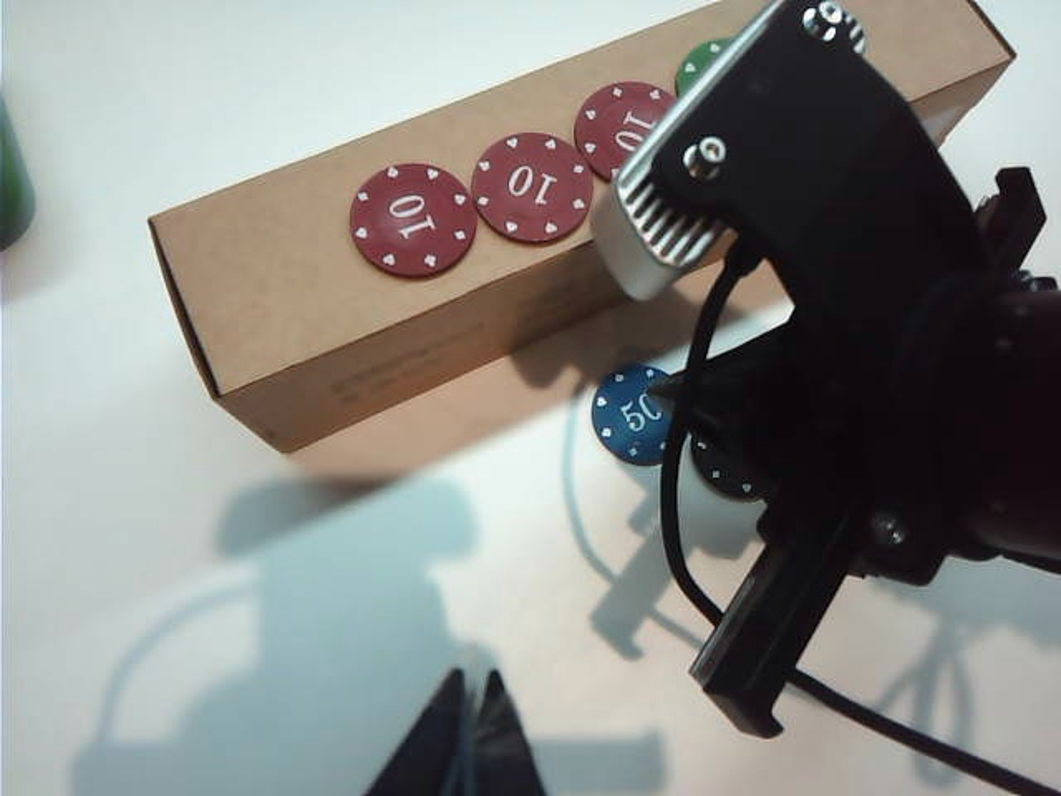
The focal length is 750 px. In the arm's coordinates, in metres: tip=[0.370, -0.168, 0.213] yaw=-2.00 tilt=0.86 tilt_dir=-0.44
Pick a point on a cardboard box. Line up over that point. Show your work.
Cardboard box: pixel (307, 340)
Where the gripper would land: (509, 688)
Error right in the picture: about -0.061 m
Error up in the picture: about 0.095 m
Picture right, in the arm's axes = (cos(yaw), sin(yaw)) = (cos(-2.00), sin(-2.00)) = (-0.416, -0.909)
Picture up, in the arm's axes = (-sin(yaw), cos(yaw)) = (0.909, -0.416)
Move = error right * picture right + error up * picture up = -0.061 * (-0.416, -0.909) + 0.095 * (0.909, -0.416) = (0.112, 0.016) m
New position = tip + move = (0.370, -0.168) + (0.112, 0.016) = (0.482, -0.152) m
Length of the move = sqrt(0.112^2 + 0.016^2) = 0.113 m
Lined up before moving (within 0.02 m)? 0.113 >= 0.02, so no
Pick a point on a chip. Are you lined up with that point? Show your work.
Chip: pixel (415, 219)
Where the gripper would land: (509, 688)
Error right in the picture: about -0.032 m
Error up in the picture: about 0.135 m
Picture right, in the arm's axes = (cos(yaw), sin(yaw)) = (cos(-2.00), sin(-2.00)) = (-0.416, -0.909)
Picture up, in the arm's axes = (-sin(yaw), cos(yaw)) = (0.909, -0.416)
Move = error right * picture right + error up * picture up = -0.032 * (-0.416, -0.909) + 0.135 * (0.909, -0.416) = (0.136, -0.027) m
New position = tip + move = (0.370, -0.168) + (0.136, -0.027) = (0.506, -0.195) m
Length of the move = sqrt(0.136^2 + (-0.027)^2) = 0.139 m
Lined up (within 0.02 m)? 0.139 >= 0.02, so no
